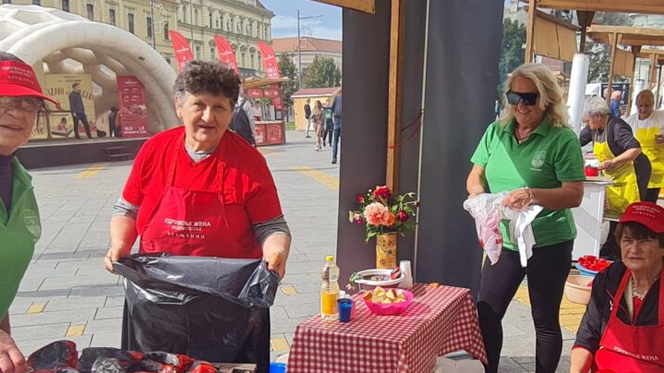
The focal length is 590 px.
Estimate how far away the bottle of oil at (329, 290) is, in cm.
281.2
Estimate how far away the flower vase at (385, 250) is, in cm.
340.2
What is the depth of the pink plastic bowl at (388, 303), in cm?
287.3
